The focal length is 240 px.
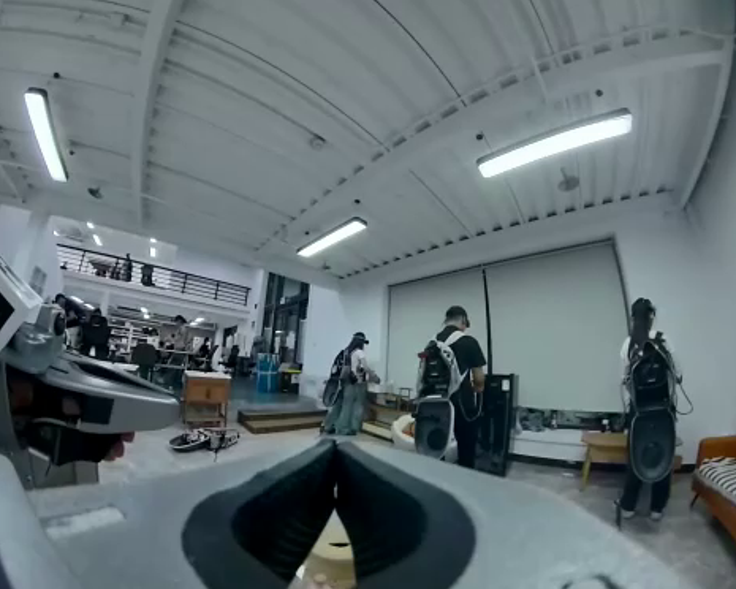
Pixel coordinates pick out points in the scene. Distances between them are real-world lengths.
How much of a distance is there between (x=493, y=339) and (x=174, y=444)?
432.0 centimetres

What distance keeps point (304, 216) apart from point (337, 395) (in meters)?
2.739

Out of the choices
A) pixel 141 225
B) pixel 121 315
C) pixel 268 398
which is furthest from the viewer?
pixel 121 315

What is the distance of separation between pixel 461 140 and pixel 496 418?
273.6 centimetres

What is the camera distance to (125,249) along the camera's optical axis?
5.649 m

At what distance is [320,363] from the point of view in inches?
214.19

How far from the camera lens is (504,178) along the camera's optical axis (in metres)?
2.334

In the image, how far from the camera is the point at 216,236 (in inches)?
135.91

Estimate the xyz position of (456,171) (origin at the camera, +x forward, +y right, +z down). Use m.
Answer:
(2.317, 0.928, -1.265)

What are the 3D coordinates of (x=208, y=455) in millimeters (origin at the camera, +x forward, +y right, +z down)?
(1839, -1699, 1730)

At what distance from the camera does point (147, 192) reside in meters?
2.168

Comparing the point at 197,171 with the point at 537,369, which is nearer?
the point at 197,171

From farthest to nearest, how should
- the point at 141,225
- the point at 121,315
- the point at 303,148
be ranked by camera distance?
the point at 121,315, the point at 141,225, the point at 303,148

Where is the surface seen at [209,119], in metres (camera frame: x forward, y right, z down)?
(1.532, -1.273, -1.553)

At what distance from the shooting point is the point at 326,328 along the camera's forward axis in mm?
5580

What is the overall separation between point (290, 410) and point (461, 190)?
166.56 inches

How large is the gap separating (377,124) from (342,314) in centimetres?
405.1

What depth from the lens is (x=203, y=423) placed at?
2.674 meters

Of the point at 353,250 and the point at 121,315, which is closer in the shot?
the point at 353,250

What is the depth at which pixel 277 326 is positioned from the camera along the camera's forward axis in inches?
277.64

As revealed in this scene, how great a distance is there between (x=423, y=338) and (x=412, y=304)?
67.0 cm

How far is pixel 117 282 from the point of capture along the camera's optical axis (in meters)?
5.453

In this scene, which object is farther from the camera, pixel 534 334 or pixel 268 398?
pixel 268 398
